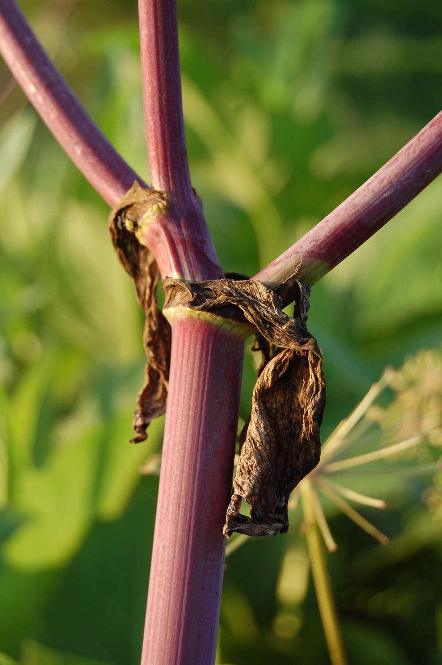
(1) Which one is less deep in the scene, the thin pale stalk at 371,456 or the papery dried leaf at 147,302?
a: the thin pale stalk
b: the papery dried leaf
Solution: b
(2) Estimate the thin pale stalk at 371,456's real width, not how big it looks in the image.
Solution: 0.003 meters
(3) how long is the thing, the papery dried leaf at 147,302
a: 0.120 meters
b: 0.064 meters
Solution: b
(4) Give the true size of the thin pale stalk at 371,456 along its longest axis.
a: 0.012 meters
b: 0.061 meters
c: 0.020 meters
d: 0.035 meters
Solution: d
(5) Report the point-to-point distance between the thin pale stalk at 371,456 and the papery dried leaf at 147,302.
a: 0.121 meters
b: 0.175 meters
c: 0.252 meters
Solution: a
